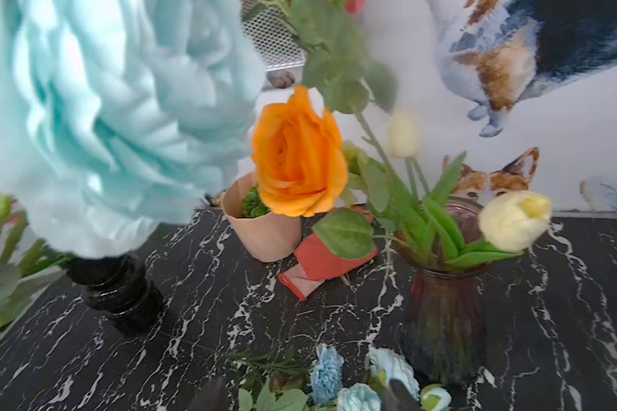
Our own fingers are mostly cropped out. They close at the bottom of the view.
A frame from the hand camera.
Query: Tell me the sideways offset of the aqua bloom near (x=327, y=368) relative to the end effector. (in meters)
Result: right 0.026 meters
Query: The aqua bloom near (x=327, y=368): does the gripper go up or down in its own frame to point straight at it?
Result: down
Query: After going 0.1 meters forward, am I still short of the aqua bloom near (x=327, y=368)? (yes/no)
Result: yes
